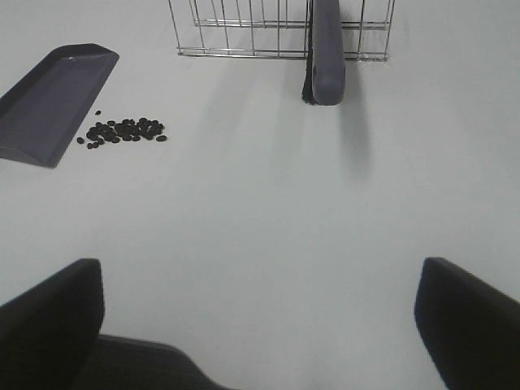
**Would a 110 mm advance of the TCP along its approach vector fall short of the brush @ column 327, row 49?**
yes

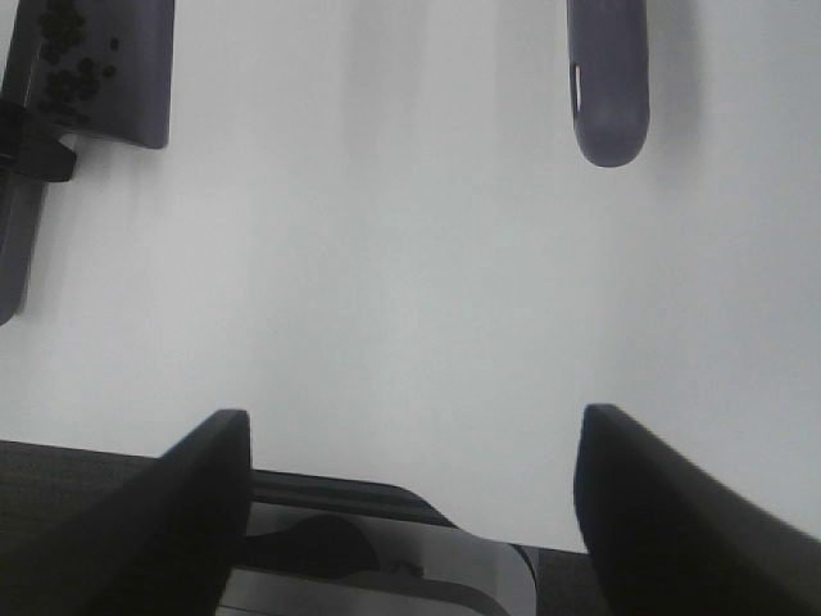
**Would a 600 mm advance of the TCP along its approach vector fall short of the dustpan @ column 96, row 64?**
no

